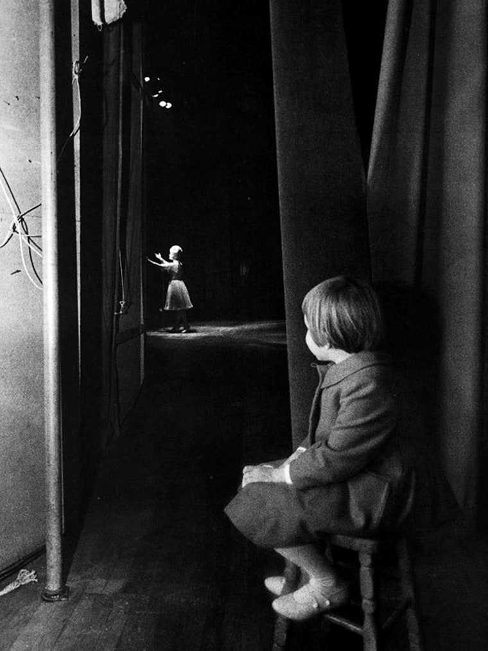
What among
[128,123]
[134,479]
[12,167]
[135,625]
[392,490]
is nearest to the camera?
[392,490]

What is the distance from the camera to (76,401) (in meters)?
1.89

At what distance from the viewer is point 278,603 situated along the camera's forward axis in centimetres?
117

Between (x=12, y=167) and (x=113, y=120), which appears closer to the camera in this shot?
(x=12, y=167)

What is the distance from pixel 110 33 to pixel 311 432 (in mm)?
2377

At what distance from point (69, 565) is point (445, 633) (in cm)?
115

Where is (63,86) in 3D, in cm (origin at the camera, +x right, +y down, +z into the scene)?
(-57, -75, 158)

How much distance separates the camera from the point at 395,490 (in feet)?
3.41

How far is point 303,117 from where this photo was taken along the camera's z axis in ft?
5.01

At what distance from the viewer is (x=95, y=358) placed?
92.2 inches

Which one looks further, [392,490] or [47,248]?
[47,248]

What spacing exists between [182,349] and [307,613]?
5.22 meters

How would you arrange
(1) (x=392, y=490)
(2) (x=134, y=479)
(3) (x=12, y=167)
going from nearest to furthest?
(1) (x=392, y=490), (3) (x=12, y=167), (2) (x=134, y=479)

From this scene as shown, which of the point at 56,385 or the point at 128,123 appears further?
the point at 128,123

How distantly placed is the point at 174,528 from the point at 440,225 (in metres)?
1.44

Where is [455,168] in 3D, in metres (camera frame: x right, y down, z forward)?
(0.63, -0.47, 1.50)

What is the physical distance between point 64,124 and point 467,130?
124 centimetres

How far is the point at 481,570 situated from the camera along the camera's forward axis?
1.59 metres

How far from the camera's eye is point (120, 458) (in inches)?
106

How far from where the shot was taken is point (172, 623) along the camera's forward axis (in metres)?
1.35

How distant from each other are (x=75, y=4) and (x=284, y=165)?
104 cm

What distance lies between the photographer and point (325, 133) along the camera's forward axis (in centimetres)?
154

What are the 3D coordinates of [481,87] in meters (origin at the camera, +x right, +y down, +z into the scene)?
(0.67, -0.67, 1.42)
